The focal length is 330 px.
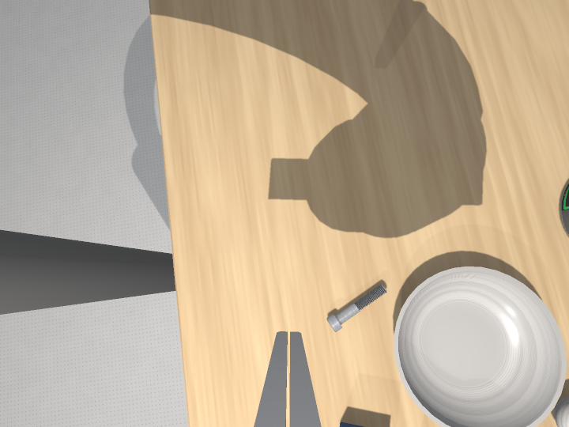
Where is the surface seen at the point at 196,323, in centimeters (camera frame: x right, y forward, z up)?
(-7.2, 26.8, -9.0)

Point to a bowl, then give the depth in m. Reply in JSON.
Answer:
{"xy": [480, 350], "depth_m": 0.245}

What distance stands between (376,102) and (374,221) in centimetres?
10.6

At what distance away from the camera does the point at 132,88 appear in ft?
4.161

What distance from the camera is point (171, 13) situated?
322 mm

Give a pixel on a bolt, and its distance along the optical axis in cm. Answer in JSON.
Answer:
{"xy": [355, 307], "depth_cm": 25.1}

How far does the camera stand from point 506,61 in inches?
11.31

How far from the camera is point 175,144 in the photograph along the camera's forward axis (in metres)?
0.297

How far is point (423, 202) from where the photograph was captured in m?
0.271

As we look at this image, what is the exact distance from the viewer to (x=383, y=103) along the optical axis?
28.9cm

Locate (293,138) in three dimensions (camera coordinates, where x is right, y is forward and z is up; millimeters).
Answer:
(8, 289, 66)

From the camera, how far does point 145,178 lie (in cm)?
119.8

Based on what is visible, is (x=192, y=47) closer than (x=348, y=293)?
No

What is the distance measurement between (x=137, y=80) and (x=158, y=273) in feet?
3.139

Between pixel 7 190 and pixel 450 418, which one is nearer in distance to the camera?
pixel 450 418

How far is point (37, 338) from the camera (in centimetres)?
112.4

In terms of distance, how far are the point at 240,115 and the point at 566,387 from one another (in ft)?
1.088

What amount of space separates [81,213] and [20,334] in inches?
17.84

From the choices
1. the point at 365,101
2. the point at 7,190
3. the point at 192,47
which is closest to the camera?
the point at 365,101
